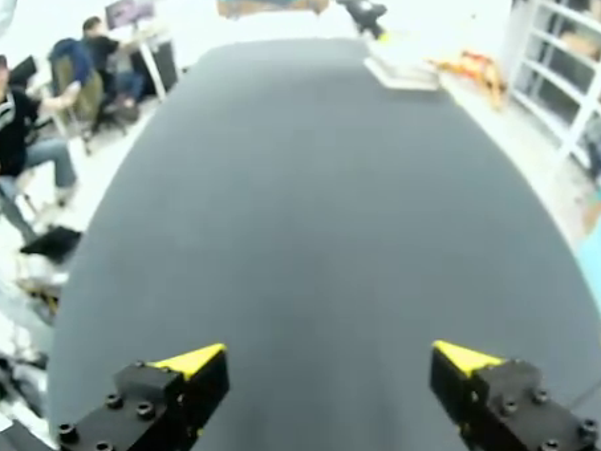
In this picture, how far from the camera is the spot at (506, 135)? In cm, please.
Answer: It's about 192.6 centimetres away.
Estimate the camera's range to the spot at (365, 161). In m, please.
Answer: About 0.380 metres from the camera.
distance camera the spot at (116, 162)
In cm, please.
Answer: Its depth is about 175.7 centimetres.
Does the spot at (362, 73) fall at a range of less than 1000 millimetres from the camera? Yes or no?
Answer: Yes.
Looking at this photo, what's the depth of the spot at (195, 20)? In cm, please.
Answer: About 210.5 centimetres from the camera.
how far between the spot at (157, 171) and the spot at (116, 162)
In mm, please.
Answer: Just about 1848 millimetres.
